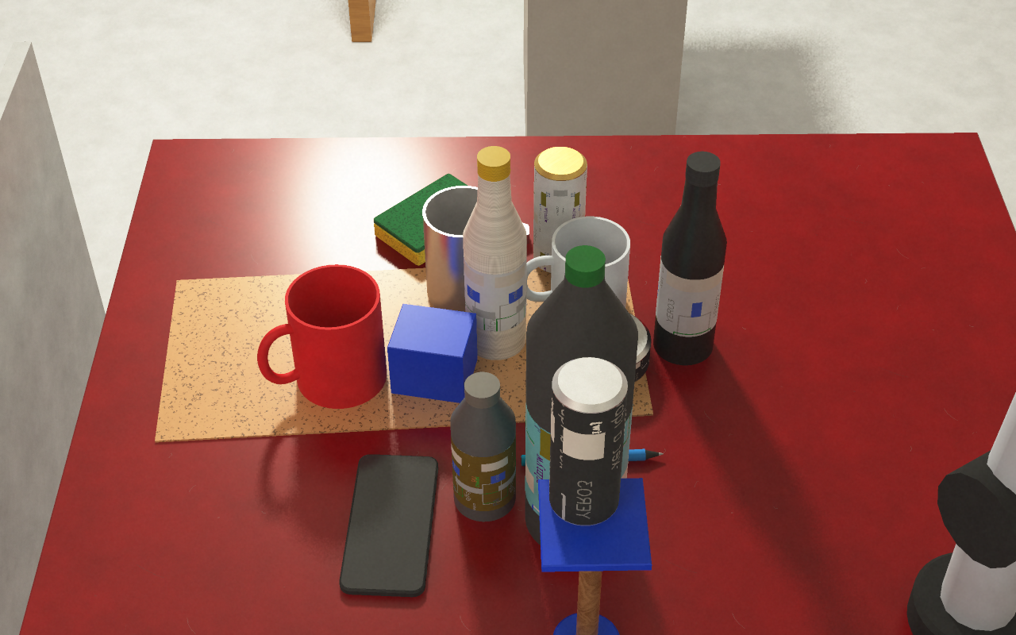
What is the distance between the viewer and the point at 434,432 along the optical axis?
1390mm

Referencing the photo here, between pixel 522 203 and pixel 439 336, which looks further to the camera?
pixel 522 203

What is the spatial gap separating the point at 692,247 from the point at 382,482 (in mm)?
356

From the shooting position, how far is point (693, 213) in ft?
4.378

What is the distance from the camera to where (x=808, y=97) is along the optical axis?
3183 mm

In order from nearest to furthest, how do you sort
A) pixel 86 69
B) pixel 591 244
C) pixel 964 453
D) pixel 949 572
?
1. pixel 949 572
2. pixel 964 453
3. pixel 591 244
4. pixel 86 69

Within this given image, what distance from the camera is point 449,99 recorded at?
10.440ft

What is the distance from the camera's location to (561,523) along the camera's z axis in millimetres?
1103

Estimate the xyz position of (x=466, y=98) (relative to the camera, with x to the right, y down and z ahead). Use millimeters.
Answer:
(-90, -474, 3184)

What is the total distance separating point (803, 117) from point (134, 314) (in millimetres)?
1962

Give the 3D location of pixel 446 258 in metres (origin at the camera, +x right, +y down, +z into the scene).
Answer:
(-0.061, -0.058, 1.447)

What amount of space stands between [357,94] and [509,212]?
191.7 centimetres

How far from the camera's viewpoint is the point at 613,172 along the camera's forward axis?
166.9cm

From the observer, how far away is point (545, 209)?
1481 millimetres

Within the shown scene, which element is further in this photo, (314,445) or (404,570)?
(314,445)

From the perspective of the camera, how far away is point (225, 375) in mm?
1441

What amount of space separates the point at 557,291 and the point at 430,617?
31.5cm
